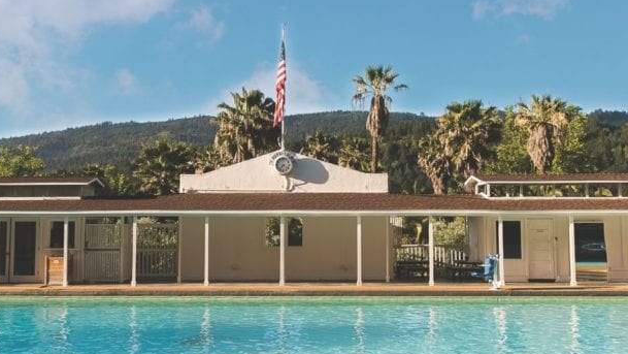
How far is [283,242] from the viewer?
73.1ft

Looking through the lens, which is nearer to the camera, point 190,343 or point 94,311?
point 190,343

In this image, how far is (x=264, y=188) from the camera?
84.0 feet

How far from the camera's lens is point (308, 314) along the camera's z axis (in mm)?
18437

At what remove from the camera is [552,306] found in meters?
20.1

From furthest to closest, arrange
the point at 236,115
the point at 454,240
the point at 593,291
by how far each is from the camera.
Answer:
the point at 236,115 → the point at 454,240 → the point at 593,291

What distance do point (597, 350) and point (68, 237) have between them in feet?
52.2

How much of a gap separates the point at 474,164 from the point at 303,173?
17.1 m

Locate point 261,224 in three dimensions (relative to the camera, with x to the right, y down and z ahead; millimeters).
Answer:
(-1636, 1472, 25068)

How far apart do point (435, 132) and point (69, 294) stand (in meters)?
27.0

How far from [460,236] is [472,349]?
21965 millimetres

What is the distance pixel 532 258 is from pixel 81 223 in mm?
13702

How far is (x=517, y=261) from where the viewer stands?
2440cm

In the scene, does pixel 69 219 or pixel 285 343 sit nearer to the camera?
pixel 285 343

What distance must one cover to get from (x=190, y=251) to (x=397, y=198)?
6.56 meters

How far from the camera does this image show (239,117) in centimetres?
4188

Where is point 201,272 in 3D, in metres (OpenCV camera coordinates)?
(-3.46, 2.95, 24.81)

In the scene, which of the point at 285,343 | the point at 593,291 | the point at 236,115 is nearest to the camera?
the point at 285,343

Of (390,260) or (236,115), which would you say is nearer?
(390,260)

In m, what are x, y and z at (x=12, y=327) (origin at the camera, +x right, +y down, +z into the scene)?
(-6.08, 3.04, 16.25)

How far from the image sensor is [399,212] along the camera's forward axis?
72.7 ft

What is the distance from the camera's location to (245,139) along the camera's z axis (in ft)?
136

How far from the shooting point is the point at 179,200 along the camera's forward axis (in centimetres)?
2370
